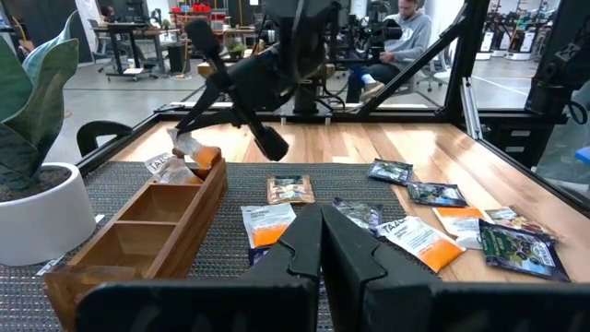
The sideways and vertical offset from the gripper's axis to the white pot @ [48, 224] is 10.4 inches left and 4.0 inches down.
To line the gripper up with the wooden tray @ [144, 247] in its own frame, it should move 6.6 inches left and 4.9 inches down.
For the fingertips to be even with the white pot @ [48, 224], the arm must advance 6.6 inches.
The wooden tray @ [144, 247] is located 10.5 inches from the end effector's fingertips.
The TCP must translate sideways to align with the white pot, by 10.4 inches left.
